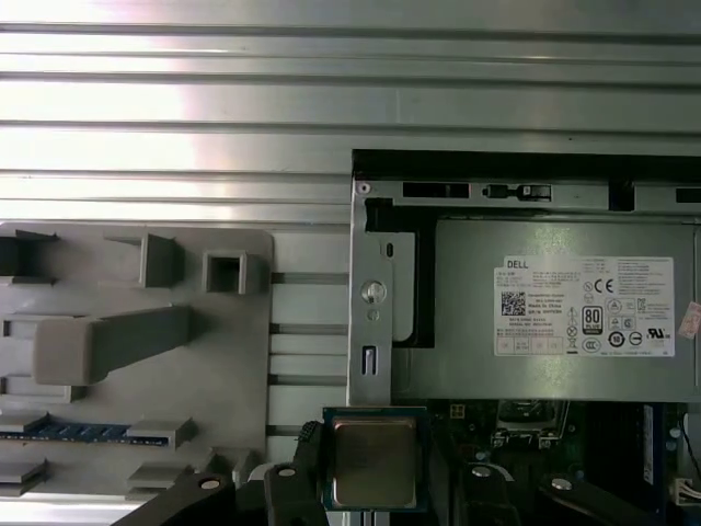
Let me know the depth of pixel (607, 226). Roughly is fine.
18 cm or so.
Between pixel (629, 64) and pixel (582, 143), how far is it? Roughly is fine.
I'd say 8 cm.
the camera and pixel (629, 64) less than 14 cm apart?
No.
